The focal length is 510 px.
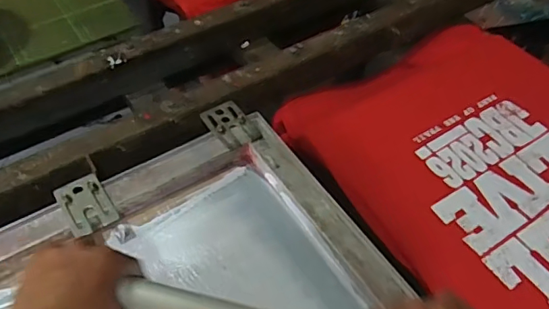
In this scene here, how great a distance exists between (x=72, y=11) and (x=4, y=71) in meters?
0.16

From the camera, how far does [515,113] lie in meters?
0.72

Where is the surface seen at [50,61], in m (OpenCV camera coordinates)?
(-0.347, -0.145, 0.785)

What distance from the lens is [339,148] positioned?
0.69m

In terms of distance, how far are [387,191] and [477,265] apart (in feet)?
0.45

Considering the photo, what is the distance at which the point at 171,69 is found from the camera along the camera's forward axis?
793 mm

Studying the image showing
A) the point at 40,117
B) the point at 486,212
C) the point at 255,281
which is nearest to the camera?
the point at 255,281

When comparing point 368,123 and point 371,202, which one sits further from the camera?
point 368,123

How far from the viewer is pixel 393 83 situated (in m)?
0.78

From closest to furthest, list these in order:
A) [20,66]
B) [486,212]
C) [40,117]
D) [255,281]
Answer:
[255,281], [486,212], [40,117], [20,66]

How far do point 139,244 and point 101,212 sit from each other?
56 mm

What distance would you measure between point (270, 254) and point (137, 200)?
0.559 feet

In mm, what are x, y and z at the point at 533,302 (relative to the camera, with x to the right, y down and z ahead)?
(278, 159, 543)

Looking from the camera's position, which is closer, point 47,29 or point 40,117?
point 40,117

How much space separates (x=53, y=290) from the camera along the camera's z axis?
36.1 cm

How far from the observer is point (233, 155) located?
0.64 m

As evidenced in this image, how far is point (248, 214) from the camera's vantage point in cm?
60.6

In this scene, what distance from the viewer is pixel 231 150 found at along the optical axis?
25.05 inches

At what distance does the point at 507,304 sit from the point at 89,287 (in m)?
0.42

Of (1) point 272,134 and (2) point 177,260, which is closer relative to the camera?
(2) point 177,260

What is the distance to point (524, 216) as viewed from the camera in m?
0.61

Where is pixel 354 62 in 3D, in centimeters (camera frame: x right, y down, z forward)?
(12.3, -14.2, 77.9)

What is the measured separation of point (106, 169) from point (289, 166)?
0.22 m
